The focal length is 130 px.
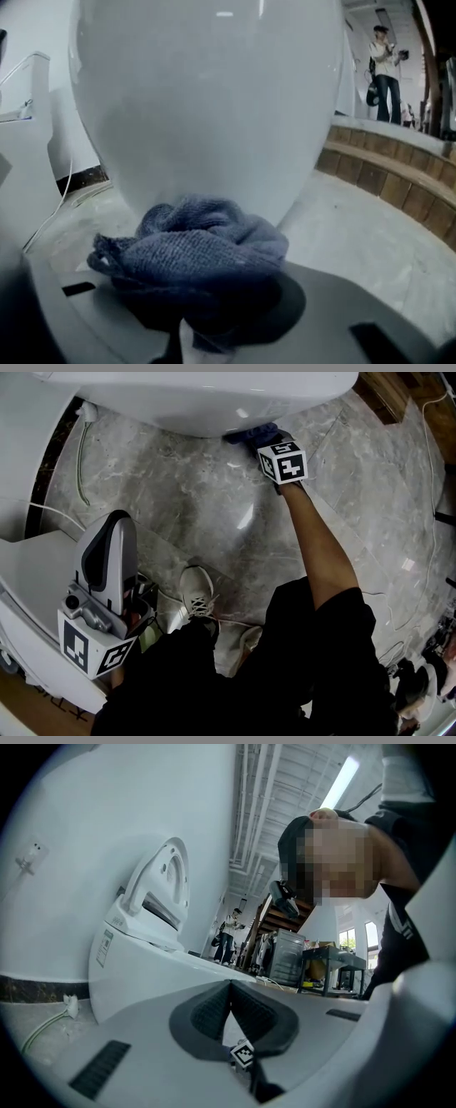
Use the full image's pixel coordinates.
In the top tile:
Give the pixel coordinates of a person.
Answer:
(384, 59)

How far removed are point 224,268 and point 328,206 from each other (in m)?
0.302

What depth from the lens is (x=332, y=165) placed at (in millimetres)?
410

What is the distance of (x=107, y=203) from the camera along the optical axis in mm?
317

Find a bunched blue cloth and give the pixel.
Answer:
(192, 247)

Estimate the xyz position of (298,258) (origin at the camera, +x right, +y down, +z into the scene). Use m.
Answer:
(0.107, 0.111, 0.154)

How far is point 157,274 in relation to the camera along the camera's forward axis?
0.067 metres

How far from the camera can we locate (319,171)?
1.533 ft

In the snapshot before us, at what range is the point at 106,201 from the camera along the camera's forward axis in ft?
1.077

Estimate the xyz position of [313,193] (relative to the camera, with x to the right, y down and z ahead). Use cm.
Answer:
(23.6, 2.9, 31.2)

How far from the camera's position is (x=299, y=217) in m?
0.235

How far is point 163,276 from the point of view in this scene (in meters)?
0.067

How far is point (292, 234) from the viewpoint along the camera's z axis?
0.197 m
